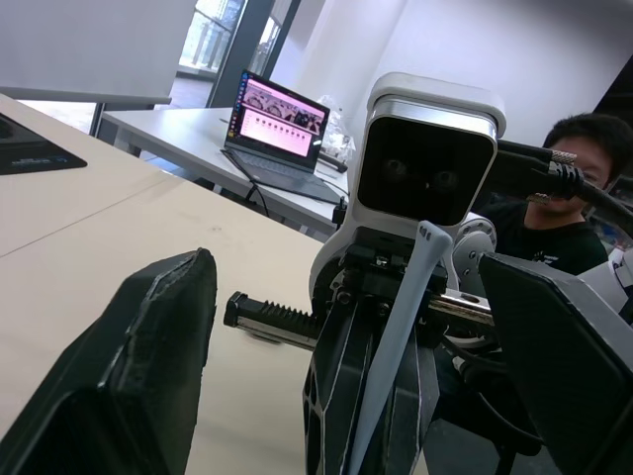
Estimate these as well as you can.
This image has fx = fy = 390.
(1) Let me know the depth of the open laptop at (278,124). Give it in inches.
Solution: about 49.0 in
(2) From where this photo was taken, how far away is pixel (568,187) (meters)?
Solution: about 0.131 m
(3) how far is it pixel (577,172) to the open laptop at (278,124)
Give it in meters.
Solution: about 1.183 m
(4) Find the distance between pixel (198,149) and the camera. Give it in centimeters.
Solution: about 103.4 cm
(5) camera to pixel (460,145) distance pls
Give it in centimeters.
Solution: about 11.7 cm
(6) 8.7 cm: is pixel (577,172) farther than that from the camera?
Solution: yes
